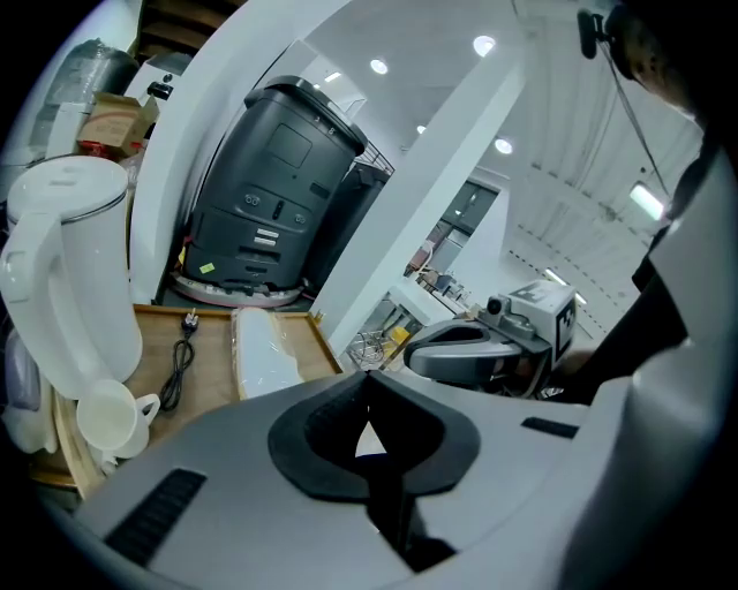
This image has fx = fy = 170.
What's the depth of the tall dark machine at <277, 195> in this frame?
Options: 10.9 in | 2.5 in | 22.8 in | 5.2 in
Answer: 22.8 in
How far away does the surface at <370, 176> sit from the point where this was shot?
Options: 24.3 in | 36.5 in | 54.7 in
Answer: 36.5 in
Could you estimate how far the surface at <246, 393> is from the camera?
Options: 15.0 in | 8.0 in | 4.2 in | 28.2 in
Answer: 8.0 in
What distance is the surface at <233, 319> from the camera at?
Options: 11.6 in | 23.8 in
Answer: 11.6 in
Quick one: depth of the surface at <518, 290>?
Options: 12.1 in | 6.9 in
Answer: 6.9 in
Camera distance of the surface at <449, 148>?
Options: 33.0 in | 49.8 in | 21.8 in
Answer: 21.8 in
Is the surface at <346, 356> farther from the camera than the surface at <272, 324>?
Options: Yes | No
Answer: Yes
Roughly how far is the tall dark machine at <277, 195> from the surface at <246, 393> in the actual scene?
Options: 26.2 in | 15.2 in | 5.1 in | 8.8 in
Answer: 26.2 in
